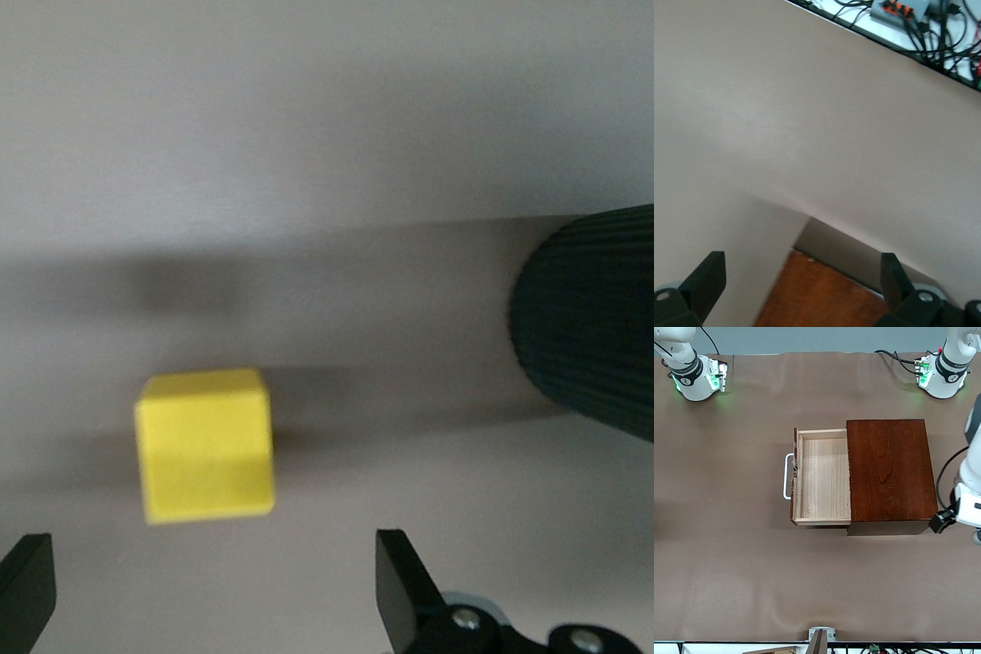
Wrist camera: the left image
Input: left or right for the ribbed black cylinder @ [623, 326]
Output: Right
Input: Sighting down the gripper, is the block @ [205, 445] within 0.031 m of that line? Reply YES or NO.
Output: YES
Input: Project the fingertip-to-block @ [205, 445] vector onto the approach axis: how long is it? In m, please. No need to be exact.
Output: ~0.05 m
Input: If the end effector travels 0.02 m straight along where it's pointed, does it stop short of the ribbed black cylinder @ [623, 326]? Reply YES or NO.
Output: YES
